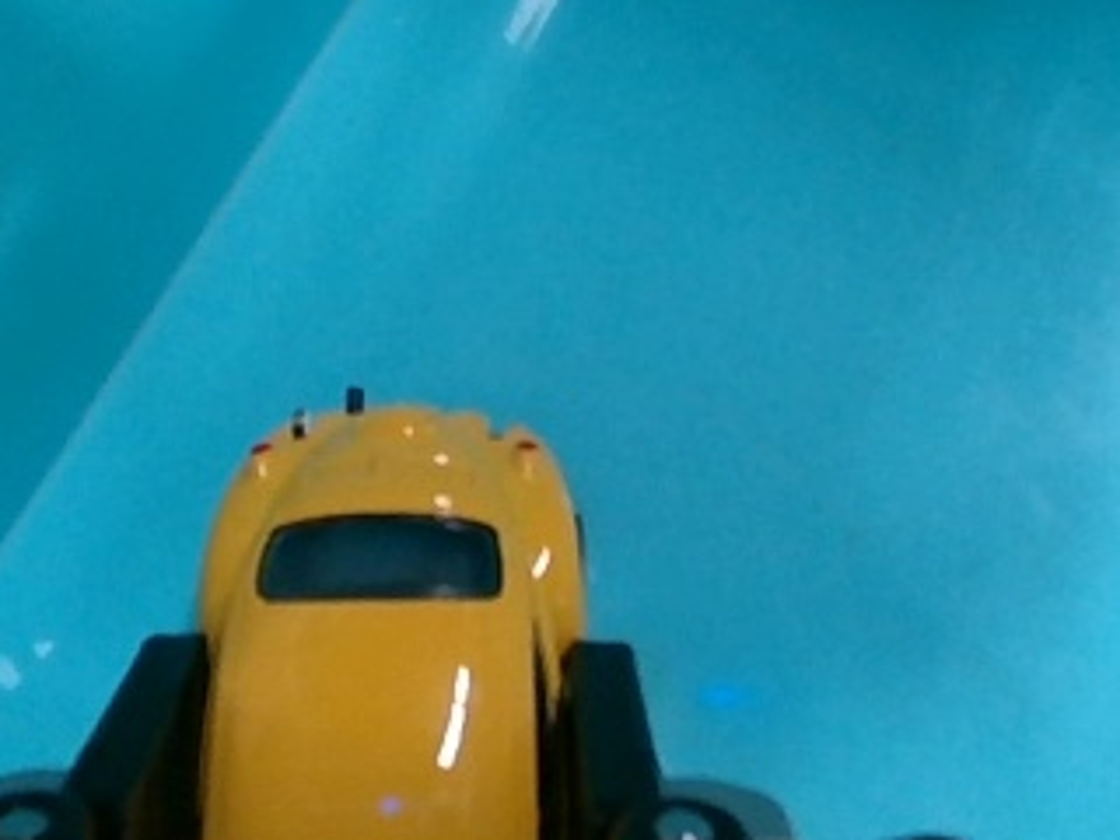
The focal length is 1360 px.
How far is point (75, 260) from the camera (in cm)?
17.1
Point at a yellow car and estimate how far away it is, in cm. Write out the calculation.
Pixel: (393, 568)
Opposite edges: (206, 725), (549, 729)
Span in pixels = sqrt((549 - 206)^2 + (729 - 725)^2) = 343 px
Real span ≈ 3.5 cm
Distance from the camera = focal length * real span / span in pixels = 1360 * 3.5 / 343 = 13.9 cm
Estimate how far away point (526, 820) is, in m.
0.13
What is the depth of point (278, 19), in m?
0.18
